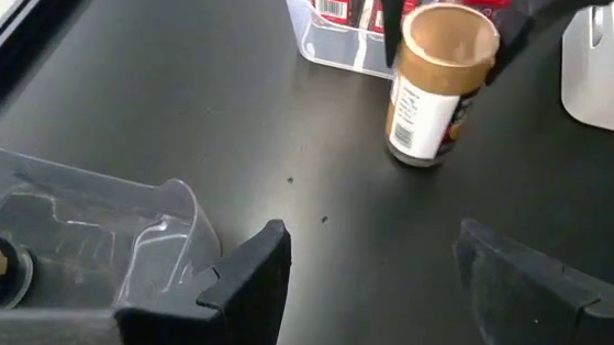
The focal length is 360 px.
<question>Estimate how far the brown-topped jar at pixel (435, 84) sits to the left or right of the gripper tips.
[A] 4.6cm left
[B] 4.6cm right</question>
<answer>[B] 4.6cm right</answer>
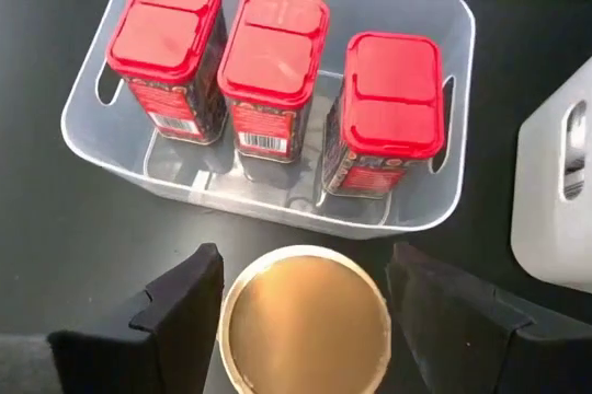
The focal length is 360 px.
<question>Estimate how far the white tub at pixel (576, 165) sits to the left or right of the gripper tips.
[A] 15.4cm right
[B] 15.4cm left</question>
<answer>[A] 15.4cm right</answer>
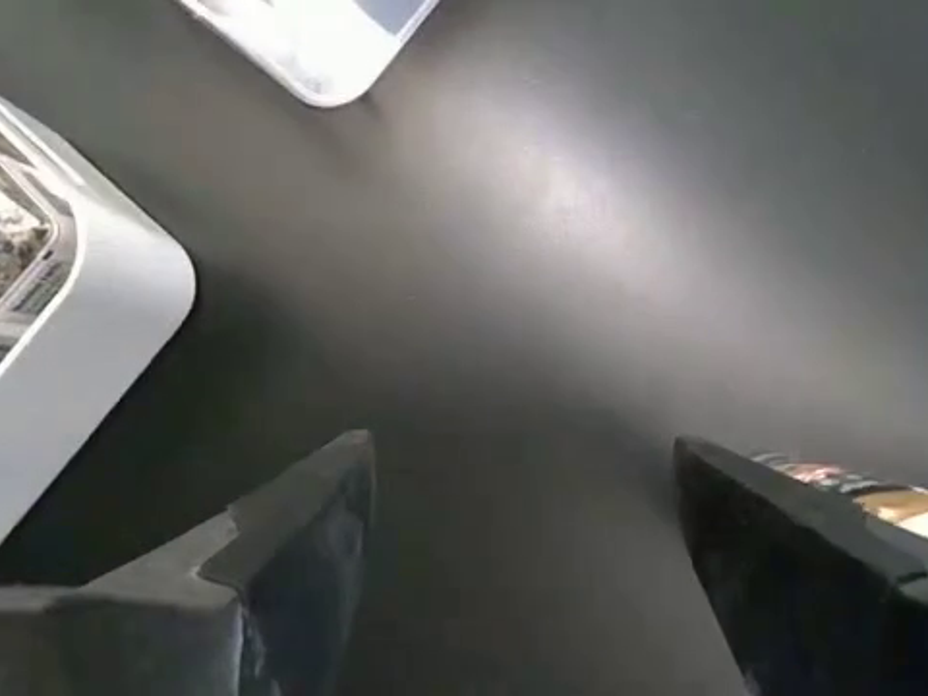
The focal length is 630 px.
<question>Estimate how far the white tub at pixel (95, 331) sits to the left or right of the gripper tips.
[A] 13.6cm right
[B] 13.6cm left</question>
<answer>[B] 13.6cm left</answer>
